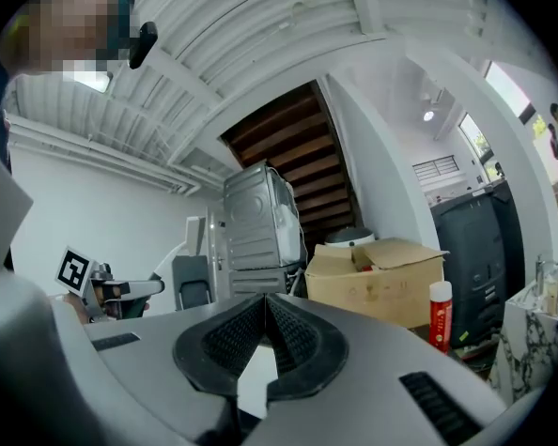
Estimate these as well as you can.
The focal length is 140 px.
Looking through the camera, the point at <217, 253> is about 100.3 in away.
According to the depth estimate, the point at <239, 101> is 43.0 in from the camera.
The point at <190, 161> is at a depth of 74.2 in.
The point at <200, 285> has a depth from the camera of 77.3 in.
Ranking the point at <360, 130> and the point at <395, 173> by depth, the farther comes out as the point at <360, 130>.
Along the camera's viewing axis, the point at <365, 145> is 38.8 in out.
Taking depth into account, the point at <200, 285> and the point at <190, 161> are 78.4 in apart.
